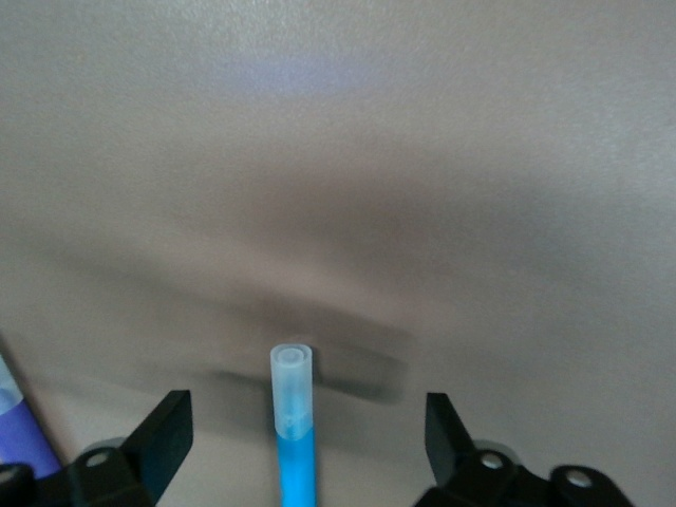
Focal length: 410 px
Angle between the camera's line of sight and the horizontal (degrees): 69 degrees
